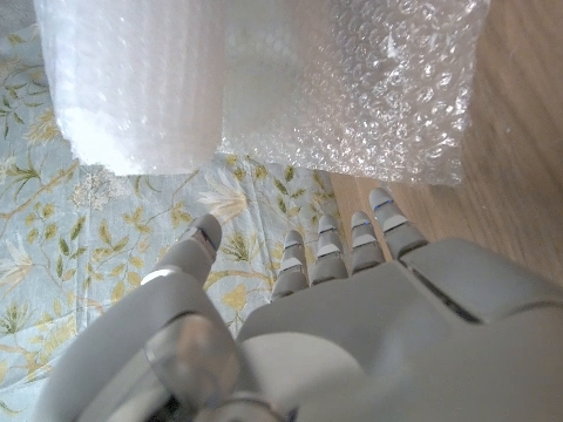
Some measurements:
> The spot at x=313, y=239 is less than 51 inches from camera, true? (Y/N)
Y
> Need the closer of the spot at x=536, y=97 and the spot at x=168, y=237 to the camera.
The spot at x=536, y=97 is closer.
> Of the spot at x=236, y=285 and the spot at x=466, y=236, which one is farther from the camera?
I'd go with the spot at x=236, y=285.
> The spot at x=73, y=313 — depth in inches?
It's 18.2 inches away.
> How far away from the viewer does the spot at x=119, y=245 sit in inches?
About 19.6 inches.
